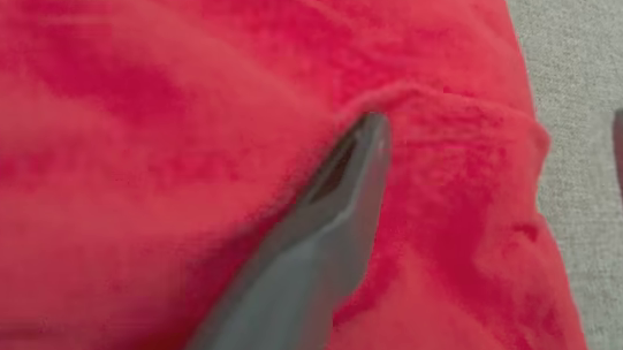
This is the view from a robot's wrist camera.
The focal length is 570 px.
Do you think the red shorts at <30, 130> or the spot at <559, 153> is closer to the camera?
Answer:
The red shorts at <30, 130>
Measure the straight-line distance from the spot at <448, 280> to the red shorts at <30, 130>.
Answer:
8.6 cm
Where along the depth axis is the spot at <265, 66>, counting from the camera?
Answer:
13.6 cm
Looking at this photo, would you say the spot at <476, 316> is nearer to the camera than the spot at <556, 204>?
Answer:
Yes
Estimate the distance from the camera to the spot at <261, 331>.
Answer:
7.5 cm
